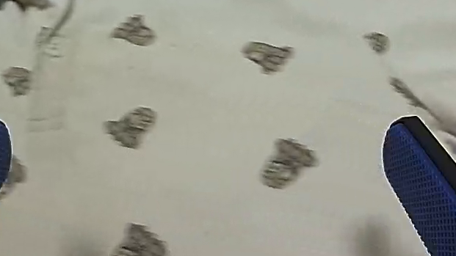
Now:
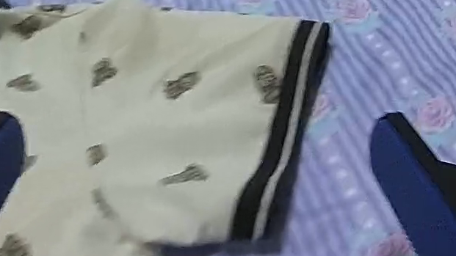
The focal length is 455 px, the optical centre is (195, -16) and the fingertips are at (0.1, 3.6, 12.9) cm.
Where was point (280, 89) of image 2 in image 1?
out of view
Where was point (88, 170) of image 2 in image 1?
[374, 59]
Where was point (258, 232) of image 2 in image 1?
out of view
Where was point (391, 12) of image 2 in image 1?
out of view
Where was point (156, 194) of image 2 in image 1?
out of view
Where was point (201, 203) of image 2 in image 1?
out of view
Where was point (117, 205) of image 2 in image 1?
[423, 92]
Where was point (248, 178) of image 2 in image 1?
out of view
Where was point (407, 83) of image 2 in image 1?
out of view
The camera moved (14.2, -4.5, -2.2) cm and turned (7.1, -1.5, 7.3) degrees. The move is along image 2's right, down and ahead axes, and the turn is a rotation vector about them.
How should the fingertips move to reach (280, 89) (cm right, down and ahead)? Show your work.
Same point in image 1: out of view, so can't triangulate
Depth ≈ 21.6 cm
Right of the camera ≈ 4.1 cm
Down from the camera ≈ 5.2 cm
From the fingertips = (right, down, depth) − fingertips = (4.1, 5.2, 21.6) − (0.1, 3.6, 12.9) = (4.0, 1.6, 8.7) cm
Between the fingers? no
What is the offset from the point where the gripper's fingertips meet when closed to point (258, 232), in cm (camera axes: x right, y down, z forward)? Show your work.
Same point in image 1: out of view, so can't triangulate
Depth ≈ 15.7 cm
Right of the camera ≈ 2.5 cm
Down from the camera ≈ 9.7 cm
From the fingertips = (right, down, depth) − fingertips = (2.5, 9.7, 15.7) − (0.1, 3.6, 12.9) = (2.4, 6.1, 2.8) cm
Between the fingers? no
